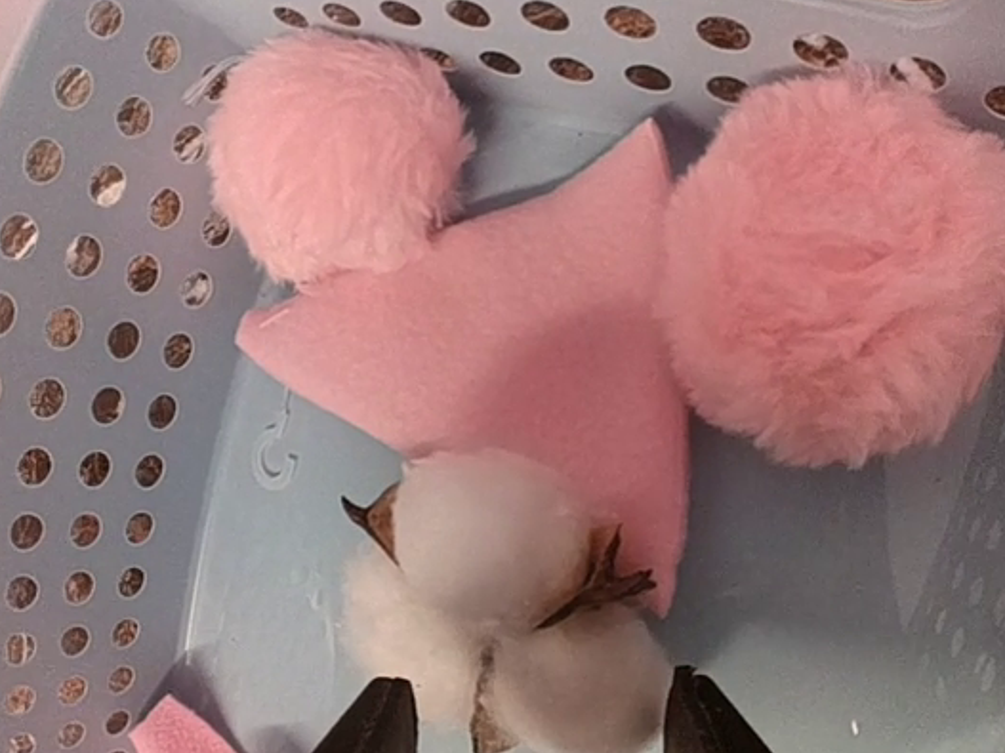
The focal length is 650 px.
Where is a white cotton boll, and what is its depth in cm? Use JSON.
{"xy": [492, 529], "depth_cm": 10.0}
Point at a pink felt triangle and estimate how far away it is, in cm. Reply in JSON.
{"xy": [513, 342], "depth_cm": 12.1}
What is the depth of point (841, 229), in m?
0.07
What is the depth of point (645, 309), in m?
0.11
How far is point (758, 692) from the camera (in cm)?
10.4
